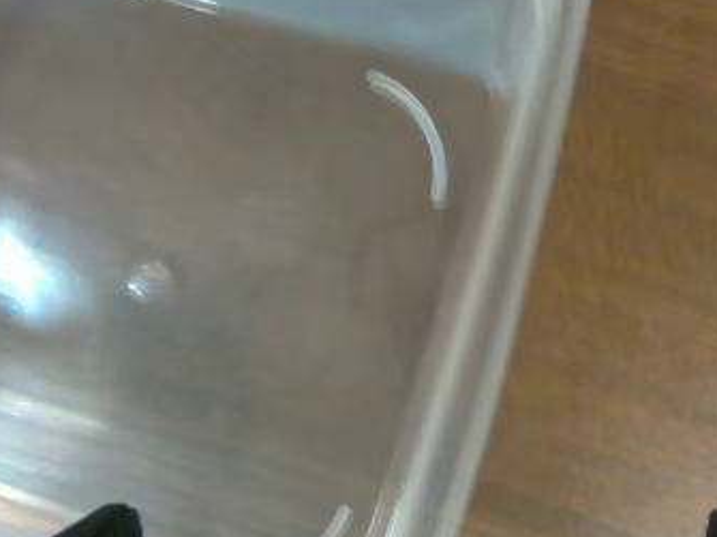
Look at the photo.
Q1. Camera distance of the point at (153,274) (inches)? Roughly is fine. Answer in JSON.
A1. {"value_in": 8}

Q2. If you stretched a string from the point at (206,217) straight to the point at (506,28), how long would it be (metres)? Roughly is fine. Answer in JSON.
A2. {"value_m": 0.10}

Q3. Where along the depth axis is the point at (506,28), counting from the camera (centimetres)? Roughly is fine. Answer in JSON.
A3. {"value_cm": 18}

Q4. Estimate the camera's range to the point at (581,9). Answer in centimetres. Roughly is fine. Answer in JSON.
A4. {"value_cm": 18}

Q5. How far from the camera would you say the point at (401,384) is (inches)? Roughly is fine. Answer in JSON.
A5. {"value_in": 8}

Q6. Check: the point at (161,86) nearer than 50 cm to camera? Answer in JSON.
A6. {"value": true}

